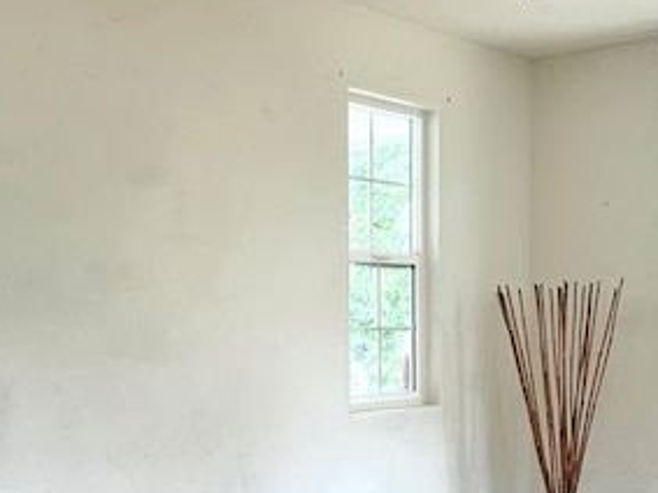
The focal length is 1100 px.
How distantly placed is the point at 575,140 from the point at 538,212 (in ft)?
1.14

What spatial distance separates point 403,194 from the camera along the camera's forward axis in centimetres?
441

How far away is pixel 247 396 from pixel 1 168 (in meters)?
1.12

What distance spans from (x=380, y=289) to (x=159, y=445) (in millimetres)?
1326

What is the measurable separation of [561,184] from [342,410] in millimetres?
1601

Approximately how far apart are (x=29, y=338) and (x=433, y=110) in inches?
82.9

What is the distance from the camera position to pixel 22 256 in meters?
2.89

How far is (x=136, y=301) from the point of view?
3.18 metres

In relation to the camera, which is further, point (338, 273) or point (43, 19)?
point (338, 273)

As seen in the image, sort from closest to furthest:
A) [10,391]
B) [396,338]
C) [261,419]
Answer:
[10,391]
[261,419]
[396,338]

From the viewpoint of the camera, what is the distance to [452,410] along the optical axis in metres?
4.43

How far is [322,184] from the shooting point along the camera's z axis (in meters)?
3.87

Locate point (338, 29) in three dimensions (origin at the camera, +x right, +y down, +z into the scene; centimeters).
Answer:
(3, -76, 398)

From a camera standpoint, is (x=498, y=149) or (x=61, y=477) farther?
(x=498, y=149)

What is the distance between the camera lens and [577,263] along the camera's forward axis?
4.78 meters

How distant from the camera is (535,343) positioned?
4811mm

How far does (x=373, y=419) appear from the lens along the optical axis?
4.03 meters

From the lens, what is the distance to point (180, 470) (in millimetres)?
3270

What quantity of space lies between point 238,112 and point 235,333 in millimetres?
705

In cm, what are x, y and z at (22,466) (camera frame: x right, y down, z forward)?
(-81, 58, 285)

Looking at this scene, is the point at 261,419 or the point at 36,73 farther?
the point at 261,419

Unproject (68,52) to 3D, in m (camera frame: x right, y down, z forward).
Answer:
(-0.71, -0.53, 3.05)

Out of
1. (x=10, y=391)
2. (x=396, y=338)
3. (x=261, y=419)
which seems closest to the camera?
(x=10, y=391)
